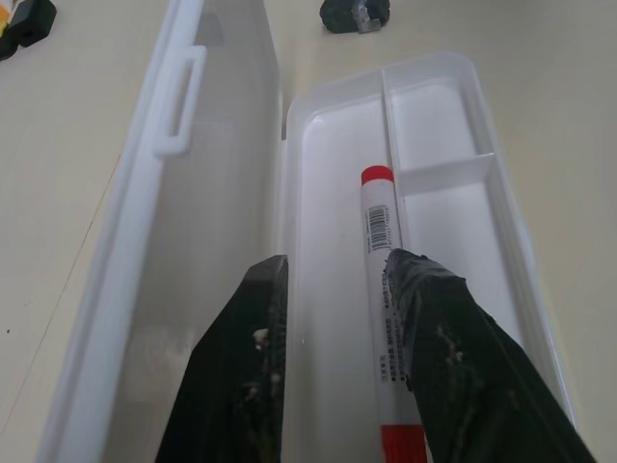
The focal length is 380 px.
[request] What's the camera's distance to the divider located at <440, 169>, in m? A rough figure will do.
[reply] 0.16 m
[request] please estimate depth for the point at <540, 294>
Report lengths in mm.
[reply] 130 mm
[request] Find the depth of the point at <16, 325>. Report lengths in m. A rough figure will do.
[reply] 0.23 m
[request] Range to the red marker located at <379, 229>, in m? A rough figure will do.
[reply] 0.16 m
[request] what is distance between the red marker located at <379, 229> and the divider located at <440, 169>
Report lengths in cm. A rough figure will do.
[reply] 4 cm
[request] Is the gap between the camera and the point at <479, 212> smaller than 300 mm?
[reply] yes
